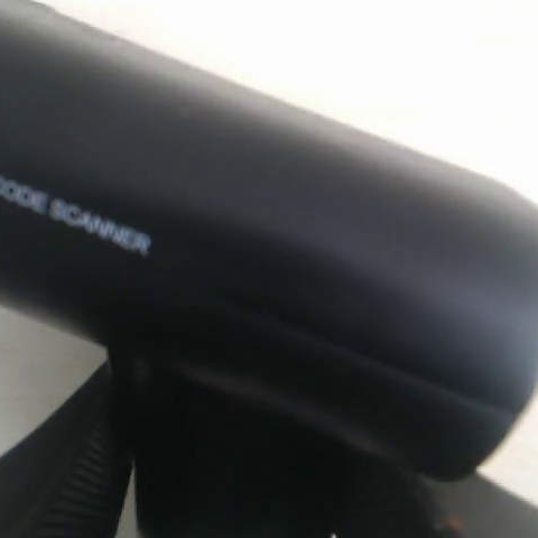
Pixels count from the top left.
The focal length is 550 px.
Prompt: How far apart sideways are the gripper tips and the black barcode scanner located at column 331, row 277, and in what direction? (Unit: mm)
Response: Right: 11 mm.

